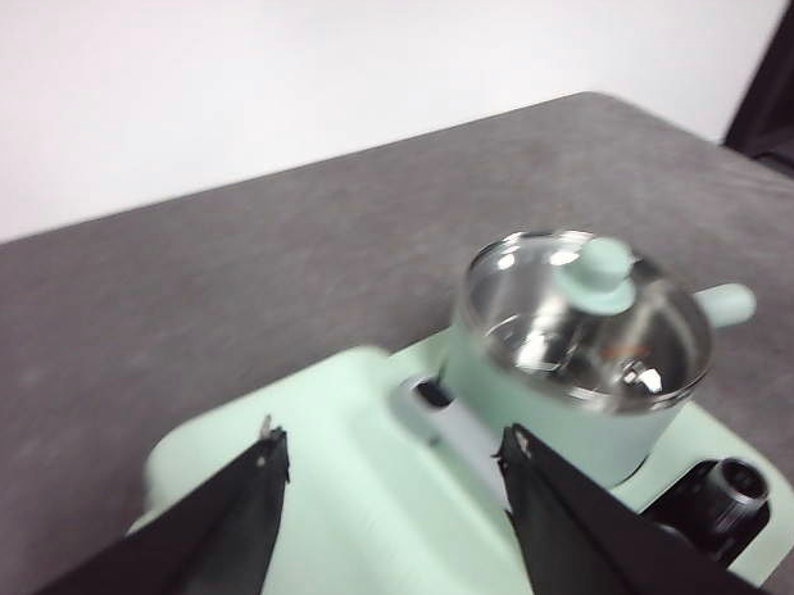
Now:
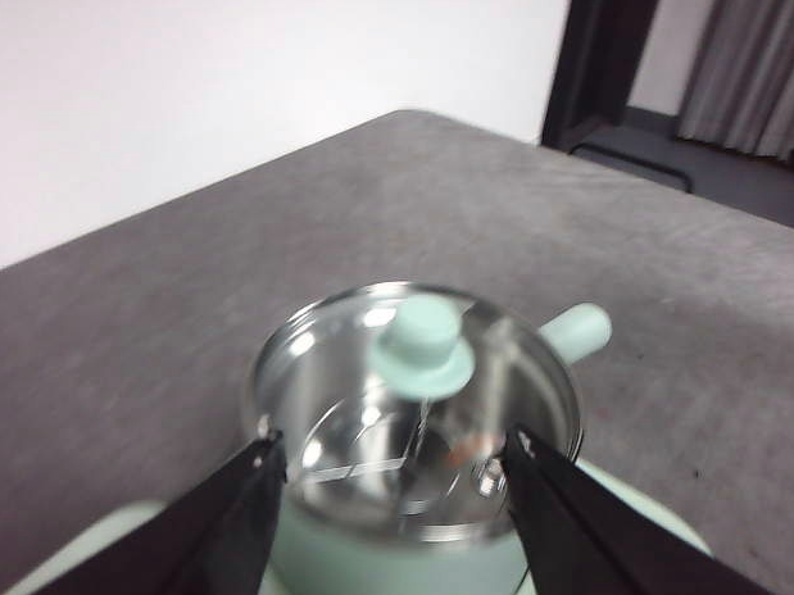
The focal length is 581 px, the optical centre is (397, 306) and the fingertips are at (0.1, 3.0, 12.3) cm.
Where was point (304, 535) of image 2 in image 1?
[491, 376]
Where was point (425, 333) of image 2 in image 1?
[605, 264]
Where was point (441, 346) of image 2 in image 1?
[615, 276]
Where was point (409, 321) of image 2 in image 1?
[595, 254]
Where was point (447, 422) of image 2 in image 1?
[590, 351]
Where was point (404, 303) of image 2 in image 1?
[591, 243]
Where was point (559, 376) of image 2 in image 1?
[699, 323]
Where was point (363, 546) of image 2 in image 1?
[530, 391]
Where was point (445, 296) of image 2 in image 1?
[625, 244]
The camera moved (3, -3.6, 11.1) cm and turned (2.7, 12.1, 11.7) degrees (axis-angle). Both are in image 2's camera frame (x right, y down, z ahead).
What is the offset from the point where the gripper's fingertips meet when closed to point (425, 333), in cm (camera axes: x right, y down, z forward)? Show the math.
Match in image 1: (605, 264)
Lens distortion: small
Corrected for the turn = (605, 264) rotated by (-2.7, -12.1, -11.7) degrees = (466, 266)
Parallax in y = 266 - 333 = -67 px
Pixels from centre = 266 - 306 = -40 px
Depth = (focal length · move down - pixels from centre · move ahead) / parallax = (581 · (-3.6) - (-40) · 11.1) / (-67) = (-2091.6 - (-444)) / (-67) = -1647.6 / (-67) = 24.6 cm
Right of the camera = (x - centre x) · depth / focal length = (425 - 397) · 24.6 / 581 = 1.2 cm
Down from the camera = (y - centre y) · depth / focal length = (333 - 306) · 24.6 / 581 = 1.1 cm
From the fingertips = (right, down, depth) - fingertips = (1.2, 1.1, 24.6) - (0.1, 3.0, 12.3) = (1.1, -1.9, 12.3) cm
Between the fingers? no
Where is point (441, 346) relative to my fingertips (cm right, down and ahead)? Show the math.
Match in image 1: (615, 276)
Lens distortion: small
Corrected for the turn = (615, 276) rotated by (-2.7, -12.1, -11.7) degrees = (477, 275)
Parallax in y = 275 - 346 = -71 px
Pixels from centre = 275 - 306 = -31 px
Depth = (focal length · move down - pixels from centre · move ahead) / parallax = (581 · (-3.6) - (-31) · 11.1) / (-71) = (-2091.6 - (-344.1)) / (-71) = -1747.5 / (-71) = 24.6 cm
Right of the camera = (x - centre x) · depth / focal length = (441 - 397) · 24.6 / 581 = 1.9 cm
Down from the camera = (y - centre y) · depth / focal length = (346 - 306) · 24.6 / 581 = 1.7 cm
From the fingertips = (right, down, depth) - fingertips = (1.9, 1.7, 24.6) - (0.1, 3.0, 12.3) = (1.8, -1.3, 12.3) cm
Between the fingers? no
